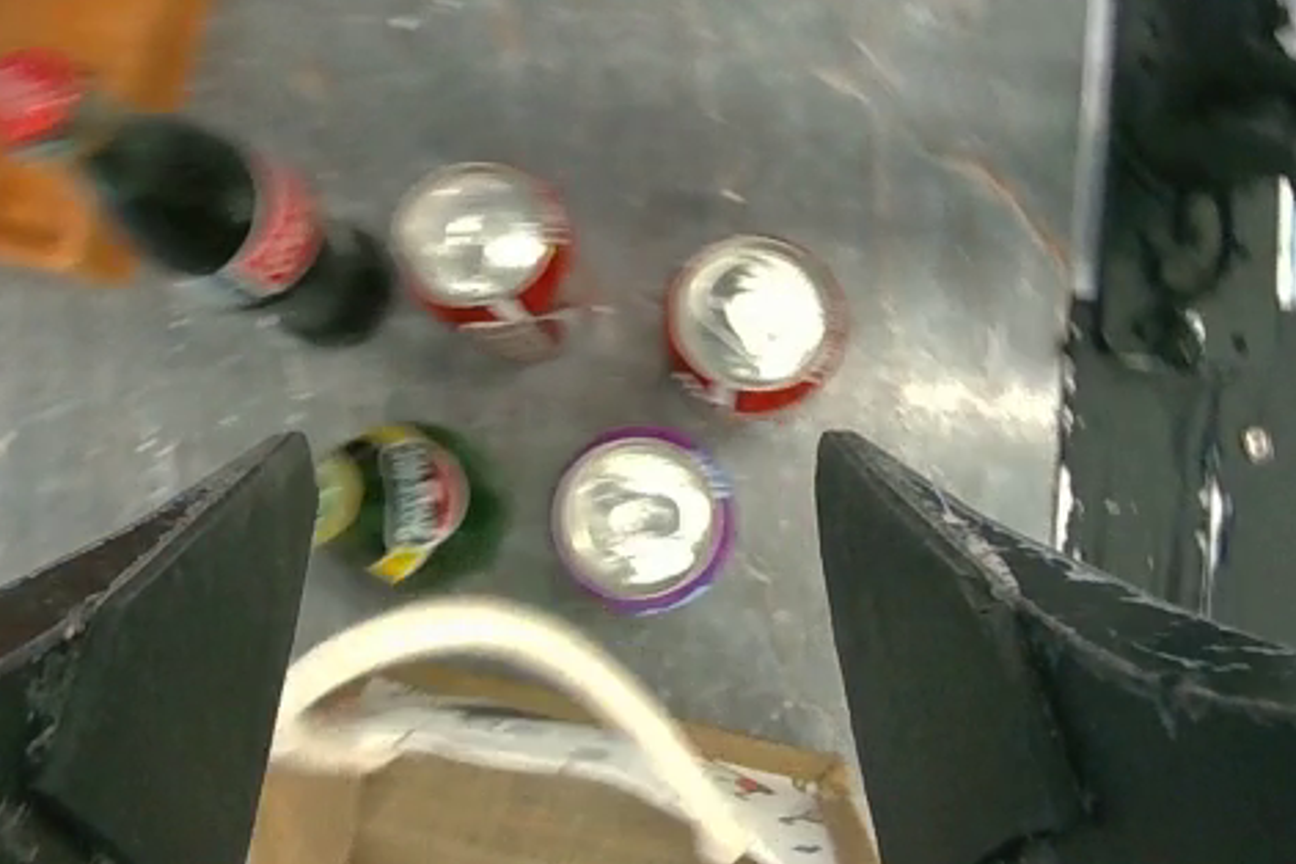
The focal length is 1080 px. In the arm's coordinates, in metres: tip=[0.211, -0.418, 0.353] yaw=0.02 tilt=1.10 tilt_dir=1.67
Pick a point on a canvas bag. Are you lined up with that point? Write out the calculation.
Canvas bag: at (452, 818)
Going straight down, the gripper lands at: (674, 505)
Gap right in the image ≈ -0.108 m
Gap up in the image ≈ -0.128 m
Image right, in the arm's axes = (cos(yaw), sin(yaw)) = (cos(0.02), sin(0.02)) = (1.000, 0.020)
Image up, in the arm's axes = (-sin(yaw), cos(yaw)) = (-0.020, 1.000)
Move = gap right * image right + gap up * image up = -0.108 * (1.000, 0.020) + (-0.128) * (-0.020, 1.000) = (-0.105, -0.130) m
Target = tip + move = (0.211, -0.418) + (-0.105, -0.130) = (0.106, -0.548) m
Length of the move = sqrt((-0.105)^2 + (-0.130)^2) = 0.167 m
Lined up (within 0.02 m)? 0.167 >= 0.02, so no
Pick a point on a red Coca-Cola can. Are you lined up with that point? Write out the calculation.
Red Coca-Cola can: at (758, 309)
Going straight down, the gripper lands at: (674, 505)
Gap right in the image ≈ 0.031 m
Gap up in the image ≈ 0.065 m
Image right, in the arm's axes = (cos(yaw), sin(yaw)) = (cos(0.02), sin(0.02)) = (1.000, 0.020)
Image up, in the arm's axes = (-sin(yaw), cos(yaw)) = (-0.020, 1.000)
Move = gap right * image right + gap up * image up = 0.031 * (1.000, 0.020) + 0.065 * (-0.020, 1.000) = (0.030, 0.066) m
Target = tip + move = (0.211, -0.418) + (0.030, 0.066) = (0.241, -0.352) m
Length of the move = sqrt(0.030^2 + 0.066^2) = 0.072 m
Lined up (within 0.02 m)? 0.072 >= 0.02, so no
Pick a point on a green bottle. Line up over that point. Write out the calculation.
Green bottle: at (408, 504)
Going straight down, the gripper lands at: (674, 505)
Gap right in the image ≈ -0.088 m
Gap up in the image ≈ 0.001 m
Image right, in the arm's axes = (cos(yaw), sin(yaw)) = (cos(0.02), sin(0.02)) = (1.000, 0.020)
Image up, in the arm's axes = (-sin(yaw), cos(yaw)) = (-0.020, 1.000)
Move = gap right * image right + gap up * image up = -0.088 * (1.000, 0.020) + 0.001 * (-0.020, 1.000) = (-0.088, -0.001) m
Target = tip + move = (0.211, -0.418) + (-0.088, -0.001) = (0.123, -0.419) m
Length of the move = sqrt((-0.088)^2 + (-0.001)^2) = 0.088 m
Lined up already (within 0.02 m)? 0.088 >= 0.02, so no
